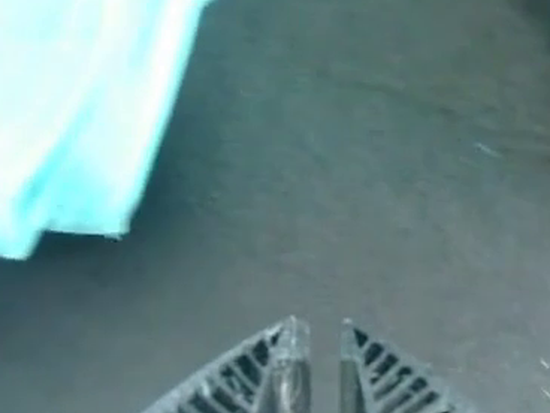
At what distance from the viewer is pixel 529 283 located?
212 mm

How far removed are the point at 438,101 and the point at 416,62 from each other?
0.050 ft

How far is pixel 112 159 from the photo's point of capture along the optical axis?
197mm

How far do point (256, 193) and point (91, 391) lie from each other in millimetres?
75

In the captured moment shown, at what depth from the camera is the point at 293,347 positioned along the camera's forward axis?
0.124 m

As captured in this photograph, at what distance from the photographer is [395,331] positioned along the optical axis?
0.677 ft

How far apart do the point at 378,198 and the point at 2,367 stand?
0.121 metres

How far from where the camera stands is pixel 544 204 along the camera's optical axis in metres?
0.217

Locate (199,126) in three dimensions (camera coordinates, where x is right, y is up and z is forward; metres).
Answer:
(-0.023, 0.025, 0.216)

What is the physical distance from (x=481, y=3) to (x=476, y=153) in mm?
54

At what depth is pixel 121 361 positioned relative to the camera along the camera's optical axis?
0.200 metres

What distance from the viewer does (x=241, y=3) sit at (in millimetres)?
226

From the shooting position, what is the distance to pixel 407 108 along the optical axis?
0.222 metres

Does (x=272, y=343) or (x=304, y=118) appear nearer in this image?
(x=272, y=343)

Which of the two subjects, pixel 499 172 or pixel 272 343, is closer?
pixel 272 343

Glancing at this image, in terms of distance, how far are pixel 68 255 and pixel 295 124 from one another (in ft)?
0.260

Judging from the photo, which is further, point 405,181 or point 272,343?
point 405,181

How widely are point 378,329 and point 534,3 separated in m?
0.128

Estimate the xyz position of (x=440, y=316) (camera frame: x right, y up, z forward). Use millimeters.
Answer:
(52, -35, 208)

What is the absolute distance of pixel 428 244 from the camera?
8.37 inches

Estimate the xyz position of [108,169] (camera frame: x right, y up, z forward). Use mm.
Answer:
(-46, 10, 197)
